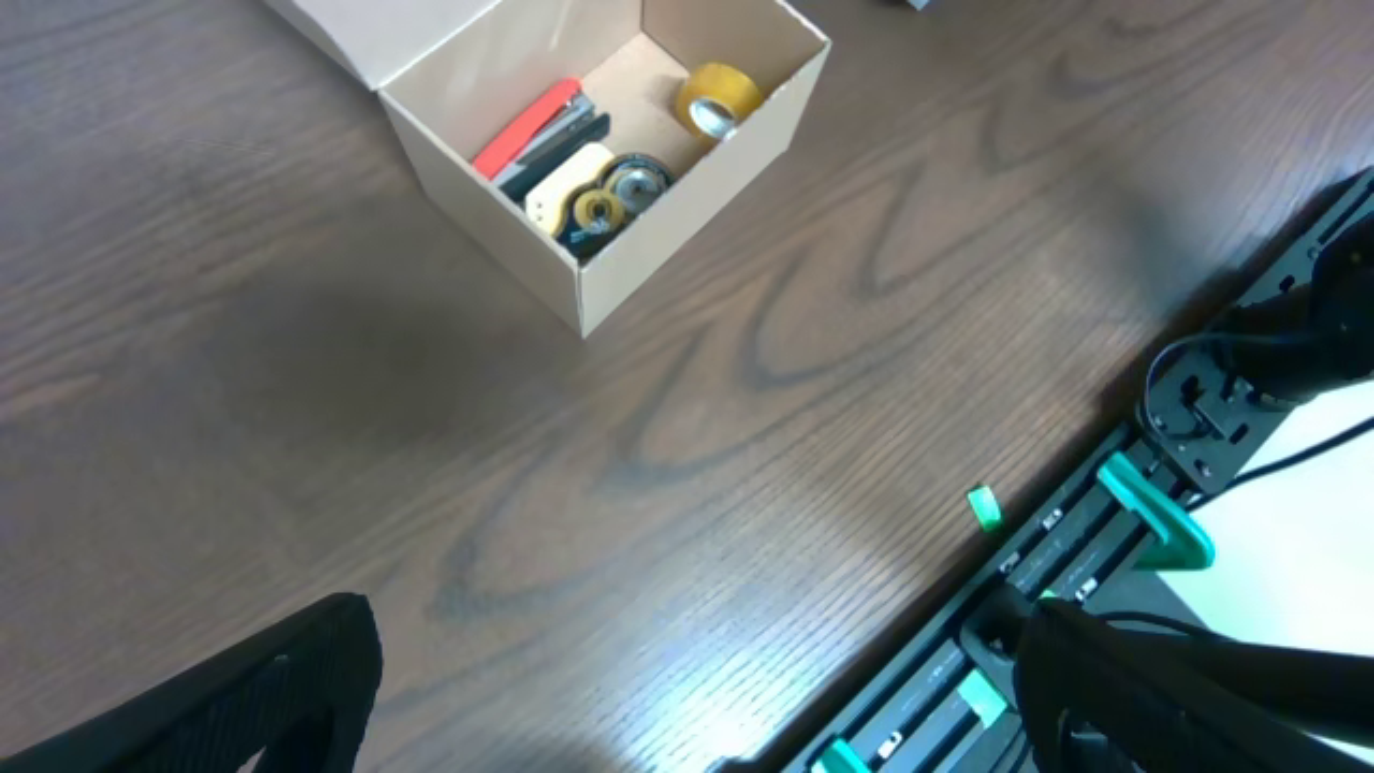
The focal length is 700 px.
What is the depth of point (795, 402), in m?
0.419
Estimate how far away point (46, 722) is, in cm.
33.4
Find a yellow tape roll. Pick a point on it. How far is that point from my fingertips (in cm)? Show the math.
Where the fingertips would meet: at (685, 634), depth ≈ 9.5 cm
Yellow tape roll: at (718, 97), depth ≈ 41.2 cm
Forward = object depth - fingertip depth = 41.2 - 9.5 = 31.7 cm
Right of the fingertips ≈ 1.6 cm
Down from the fingertips ≈ -20.5 cm
Distance = √(forward² + right² + down²) = √(31.7² + 1.6² + (-20.5)²) = 37.8 cm
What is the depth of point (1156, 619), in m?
0.394
